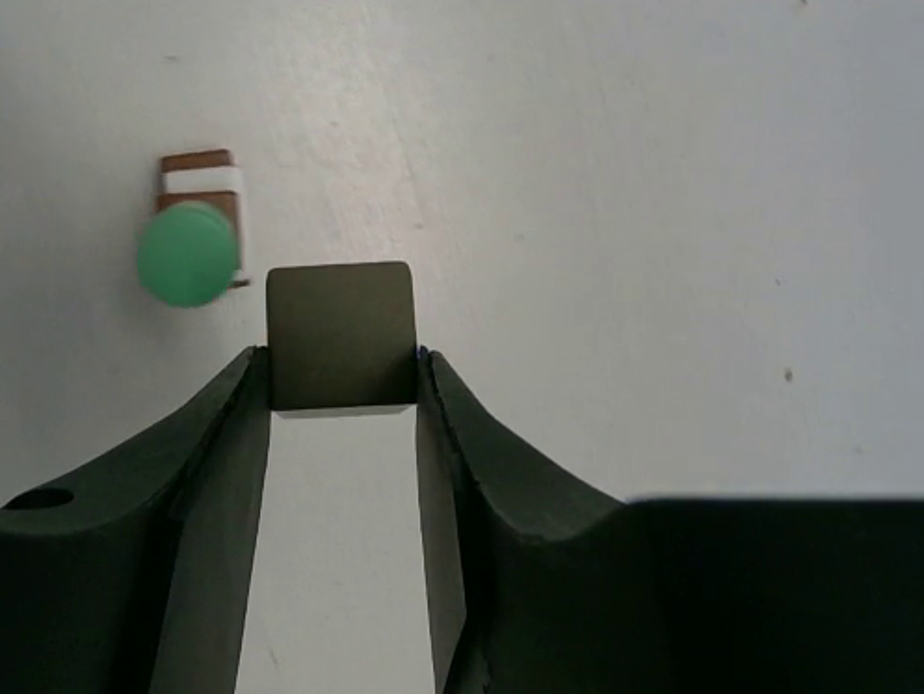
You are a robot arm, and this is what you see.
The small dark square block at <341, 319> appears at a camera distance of 14.6 centimeters.
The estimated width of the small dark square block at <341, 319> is 2.9 centimeters.
